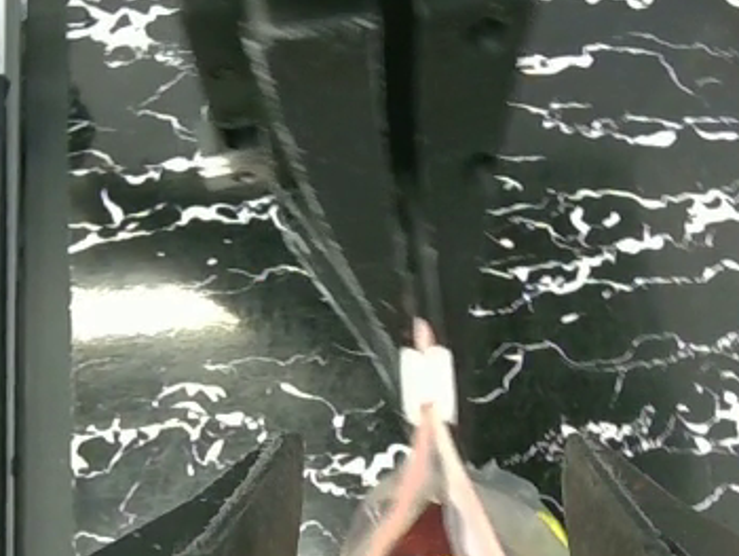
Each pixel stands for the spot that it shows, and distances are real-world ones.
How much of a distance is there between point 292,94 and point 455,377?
7.9 centimetres

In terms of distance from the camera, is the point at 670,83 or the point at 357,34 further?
the point at 670,83

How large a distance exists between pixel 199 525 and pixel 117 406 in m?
0.398

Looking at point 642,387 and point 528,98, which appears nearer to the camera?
point 642,387

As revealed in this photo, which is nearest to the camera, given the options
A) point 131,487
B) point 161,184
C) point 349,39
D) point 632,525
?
point 632,525

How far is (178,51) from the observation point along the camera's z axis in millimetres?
537

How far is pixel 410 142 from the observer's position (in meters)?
0.168

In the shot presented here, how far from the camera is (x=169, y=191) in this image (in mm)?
511

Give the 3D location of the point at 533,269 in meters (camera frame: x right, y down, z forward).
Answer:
(0.100, -0.005, 0.498)

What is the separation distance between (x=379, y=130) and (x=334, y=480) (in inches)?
13.18

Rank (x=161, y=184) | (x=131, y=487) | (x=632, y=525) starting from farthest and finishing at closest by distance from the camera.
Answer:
(x=161, y=184)
(x=131, y=487)
(x=632, y=525)

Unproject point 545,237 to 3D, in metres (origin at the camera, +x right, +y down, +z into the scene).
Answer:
(0.109, -0.024, 0.503)

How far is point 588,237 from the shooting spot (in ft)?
1.652

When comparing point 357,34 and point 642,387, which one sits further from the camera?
point 642,387

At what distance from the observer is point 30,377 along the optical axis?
48.1 cm

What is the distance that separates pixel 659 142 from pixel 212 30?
42.5 centimetres

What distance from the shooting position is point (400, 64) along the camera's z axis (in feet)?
0.516

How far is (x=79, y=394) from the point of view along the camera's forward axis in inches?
18.82

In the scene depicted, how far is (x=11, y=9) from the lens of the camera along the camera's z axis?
1.781 ft

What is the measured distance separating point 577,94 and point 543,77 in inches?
0.95

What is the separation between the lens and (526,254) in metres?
0.500

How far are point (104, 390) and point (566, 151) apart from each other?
312 millimetres

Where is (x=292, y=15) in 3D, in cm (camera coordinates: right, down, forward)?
(-1.2, -4.3, 14.2)
